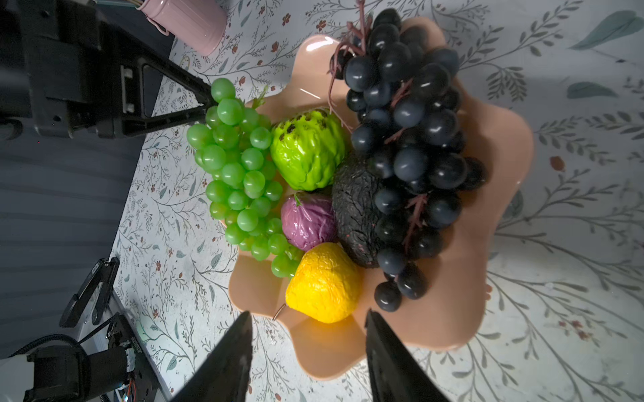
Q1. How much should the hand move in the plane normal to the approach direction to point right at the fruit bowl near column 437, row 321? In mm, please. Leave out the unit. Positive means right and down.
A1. +69, +26

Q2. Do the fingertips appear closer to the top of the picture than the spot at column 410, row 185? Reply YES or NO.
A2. NO

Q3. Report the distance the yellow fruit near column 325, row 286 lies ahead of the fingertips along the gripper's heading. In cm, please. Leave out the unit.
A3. 5.2

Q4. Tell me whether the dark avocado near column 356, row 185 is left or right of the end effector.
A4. right

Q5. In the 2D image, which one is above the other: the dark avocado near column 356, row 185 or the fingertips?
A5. the dark avocado near column 356, row 185

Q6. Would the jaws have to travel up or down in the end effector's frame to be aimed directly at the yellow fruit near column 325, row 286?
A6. down

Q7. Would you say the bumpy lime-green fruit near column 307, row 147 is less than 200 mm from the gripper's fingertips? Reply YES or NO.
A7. YES

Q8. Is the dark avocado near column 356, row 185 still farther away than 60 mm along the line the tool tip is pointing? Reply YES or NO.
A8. YES

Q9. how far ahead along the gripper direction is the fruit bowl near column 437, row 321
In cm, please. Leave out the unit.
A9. 2.1

